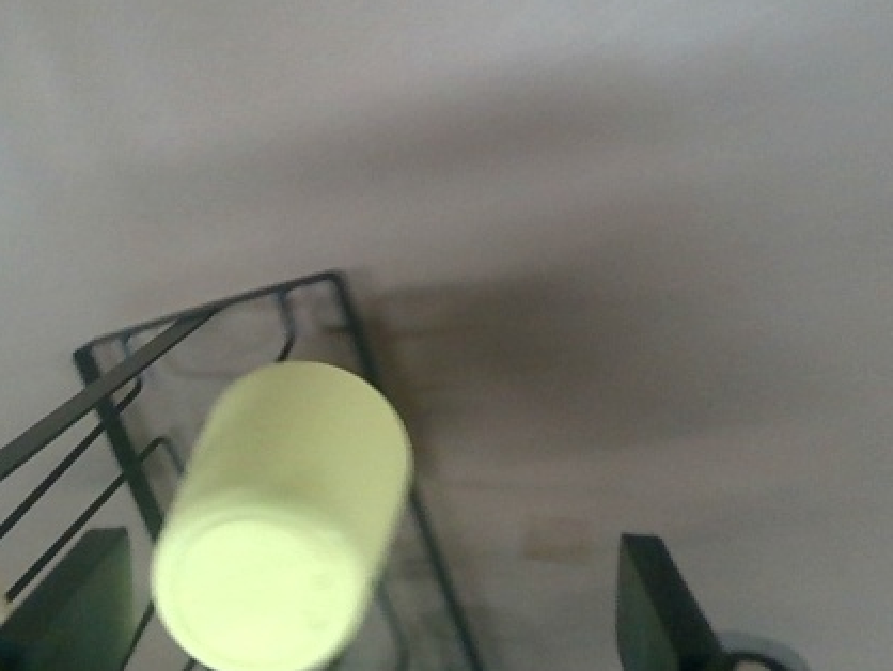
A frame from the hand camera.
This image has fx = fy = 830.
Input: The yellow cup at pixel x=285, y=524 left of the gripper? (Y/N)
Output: Y
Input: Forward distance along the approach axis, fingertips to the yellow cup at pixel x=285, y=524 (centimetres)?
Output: 4 centimetres
